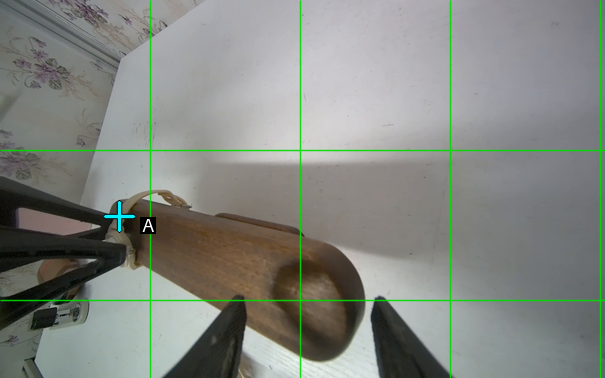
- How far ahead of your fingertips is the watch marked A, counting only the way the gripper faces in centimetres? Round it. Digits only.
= 8
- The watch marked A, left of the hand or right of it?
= left
